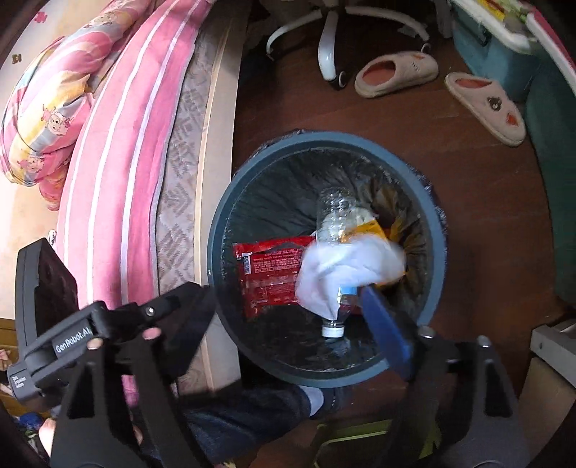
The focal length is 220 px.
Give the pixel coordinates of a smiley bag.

I can't tell, because I don't see any smiley bag.

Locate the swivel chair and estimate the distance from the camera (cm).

(329,47), 44.1 cm

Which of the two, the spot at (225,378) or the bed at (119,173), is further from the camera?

Of the spot at (225,378) and the bed at (119,173), the camera is farther from the spot at (225,378).

